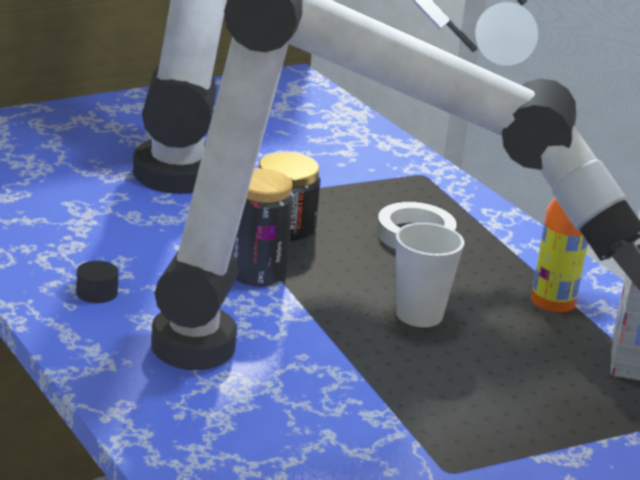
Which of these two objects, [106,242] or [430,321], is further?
[106,242]

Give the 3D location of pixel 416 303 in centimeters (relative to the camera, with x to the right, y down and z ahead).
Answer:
(11.8, 7.8, 180.6)

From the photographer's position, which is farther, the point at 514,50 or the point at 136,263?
the point at 514,50

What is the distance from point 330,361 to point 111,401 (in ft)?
0.881

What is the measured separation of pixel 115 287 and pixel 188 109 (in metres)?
0.332

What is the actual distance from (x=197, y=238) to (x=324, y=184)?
0.546 m

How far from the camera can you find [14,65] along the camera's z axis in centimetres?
227.6

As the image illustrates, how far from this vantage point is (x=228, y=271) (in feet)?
5.538

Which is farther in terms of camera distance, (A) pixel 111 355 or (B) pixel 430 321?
(B) pixel 430 321

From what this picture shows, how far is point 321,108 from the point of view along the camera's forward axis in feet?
7.891

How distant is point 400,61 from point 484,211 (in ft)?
2.026

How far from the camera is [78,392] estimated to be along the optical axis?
1.637m

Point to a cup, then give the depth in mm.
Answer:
[425, 271], 1777 mm

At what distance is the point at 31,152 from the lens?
7.103 ft

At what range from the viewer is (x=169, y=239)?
1967 millimetres

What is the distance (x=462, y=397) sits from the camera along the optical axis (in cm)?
169.4

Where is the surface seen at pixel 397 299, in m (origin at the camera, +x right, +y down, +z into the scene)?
(0.096, 0.074, 1.831)

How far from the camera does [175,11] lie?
78.68 inches

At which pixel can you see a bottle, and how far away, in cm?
[558, 262], 185.4 cm
